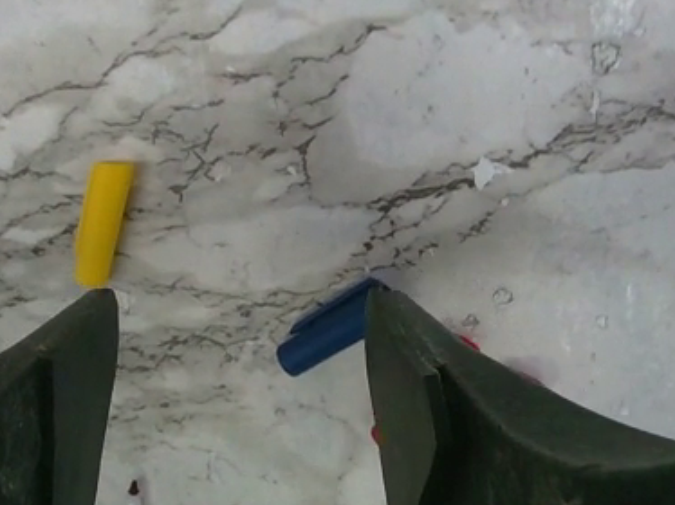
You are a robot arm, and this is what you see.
(1) How far does the blue cap @ (325, 329) sit from the yellow cap @ (103, 220)?
Solution: About 7.5 centimetres
(2) For this image, determine the depth of the blue cap @ (325, 329).
Solution: About 21.4 centimetres
(3) Which lies at the greater depth: the point at (656, 325) or the point at (576, 442)?
Solution: The point at (656, 325)
